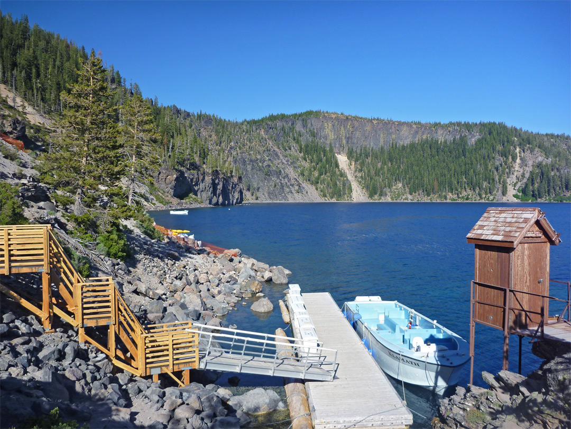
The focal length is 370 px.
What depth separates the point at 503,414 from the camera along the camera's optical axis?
10234 millimetres

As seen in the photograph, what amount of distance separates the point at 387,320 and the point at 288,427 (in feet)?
35.9

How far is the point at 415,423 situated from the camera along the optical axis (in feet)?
47.4

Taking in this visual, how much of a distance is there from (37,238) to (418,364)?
15490 mm

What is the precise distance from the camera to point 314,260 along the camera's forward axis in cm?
4556

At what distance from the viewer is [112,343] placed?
12516 millimetres

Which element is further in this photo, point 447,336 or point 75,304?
point 447,336

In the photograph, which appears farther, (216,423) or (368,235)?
(368,235)

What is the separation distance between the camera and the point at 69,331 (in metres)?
12.4

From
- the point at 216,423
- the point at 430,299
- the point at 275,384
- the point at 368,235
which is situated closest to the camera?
the point at 216,423

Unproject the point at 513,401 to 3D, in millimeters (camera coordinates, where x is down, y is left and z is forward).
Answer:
(5076, -6196, 10133)

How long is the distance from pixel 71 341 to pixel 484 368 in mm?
18527

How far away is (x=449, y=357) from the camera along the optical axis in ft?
53.1

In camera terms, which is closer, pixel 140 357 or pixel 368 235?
pixel 140 357

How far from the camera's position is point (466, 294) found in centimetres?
3191

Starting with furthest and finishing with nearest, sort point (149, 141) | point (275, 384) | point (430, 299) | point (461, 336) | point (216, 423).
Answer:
point (149, 141) > point (430, 299) > point (461, 336) > point (275, 384) > point (216, 423)

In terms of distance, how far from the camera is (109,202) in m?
27.2

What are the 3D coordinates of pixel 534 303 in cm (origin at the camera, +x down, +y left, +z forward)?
(300, -839, 1255)

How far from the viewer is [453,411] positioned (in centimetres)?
1215

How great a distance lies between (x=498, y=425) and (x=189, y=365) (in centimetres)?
973

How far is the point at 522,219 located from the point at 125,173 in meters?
24.0

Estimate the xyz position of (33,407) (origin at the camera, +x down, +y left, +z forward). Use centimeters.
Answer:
(420, 549, 813)

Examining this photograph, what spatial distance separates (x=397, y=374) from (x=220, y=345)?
8.61 m
